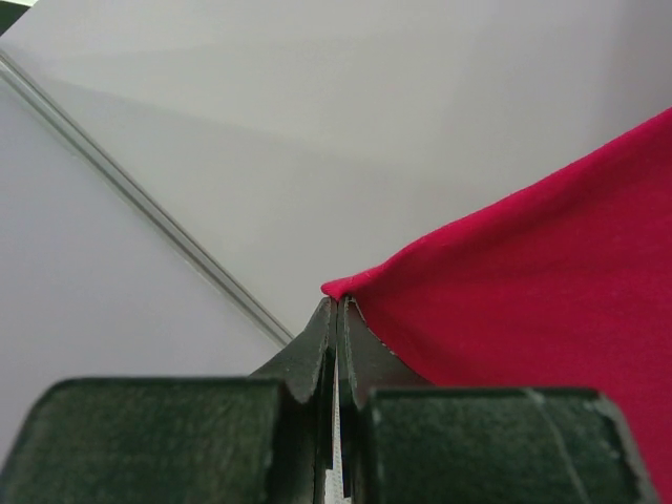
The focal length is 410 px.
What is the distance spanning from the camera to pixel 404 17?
645mm

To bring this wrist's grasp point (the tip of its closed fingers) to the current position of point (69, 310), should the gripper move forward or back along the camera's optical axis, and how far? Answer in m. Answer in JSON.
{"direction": "forward", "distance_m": 0.376}

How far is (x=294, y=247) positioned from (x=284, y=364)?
2.379ft

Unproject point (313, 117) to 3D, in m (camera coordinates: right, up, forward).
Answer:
(-0.049, 0.232, 0.698)

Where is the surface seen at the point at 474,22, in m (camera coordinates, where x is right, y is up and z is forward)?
(0.214, 0.374, 0.660)

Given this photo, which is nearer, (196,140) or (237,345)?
(196,140)

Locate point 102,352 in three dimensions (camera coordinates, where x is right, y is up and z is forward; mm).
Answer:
(-313, -129, 533)

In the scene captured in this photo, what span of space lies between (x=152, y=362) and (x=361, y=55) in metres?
0.568

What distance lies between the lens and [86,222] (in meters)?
0.596

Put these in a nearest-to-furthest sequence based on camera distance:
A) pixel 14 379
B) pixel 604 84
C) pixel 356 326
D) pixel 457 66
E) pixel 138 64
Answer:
pixel 356 326 < pixel 14 379 < pixel 138 64 < pixel 457 66 < pixel 604 84

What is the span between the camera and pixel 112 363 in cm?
53.6

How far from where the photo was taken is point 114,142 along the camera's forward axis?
0.672 metres

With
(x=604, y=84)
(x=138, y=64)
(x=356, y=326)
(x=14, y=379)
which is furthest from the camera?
(x=604, y=84)

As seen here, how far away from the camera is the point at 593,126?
76.7 centimetres

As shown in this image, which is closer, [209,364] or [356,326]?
[356,326]

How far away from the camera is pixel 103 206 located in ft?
2.075

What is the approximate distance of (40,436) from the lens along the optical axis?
31mm

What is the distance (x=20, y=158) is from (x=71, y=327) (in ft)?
0.814

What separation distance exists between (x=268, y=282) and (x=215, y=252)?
12.0cm

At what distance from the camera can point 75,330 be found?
1.709 ft

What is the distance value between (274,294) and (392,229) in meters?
0.275

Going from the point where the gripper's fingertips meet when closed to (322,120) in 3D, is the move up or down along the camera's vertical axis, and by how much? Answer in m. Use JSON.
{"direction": "up", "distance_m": 0.246}

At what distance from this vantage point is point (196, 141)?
2.261 ft

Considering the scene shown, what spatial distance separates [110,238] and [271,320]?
357 millimetres

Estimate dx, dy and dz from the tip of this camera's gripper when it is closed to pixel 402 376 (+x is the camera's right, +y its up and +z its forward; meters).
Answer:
(0.013, -0.005, -0.070)

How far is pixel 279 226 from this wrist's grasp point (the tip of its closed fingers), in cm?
64.7

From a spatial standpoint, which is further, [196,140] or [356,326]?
[196,140]
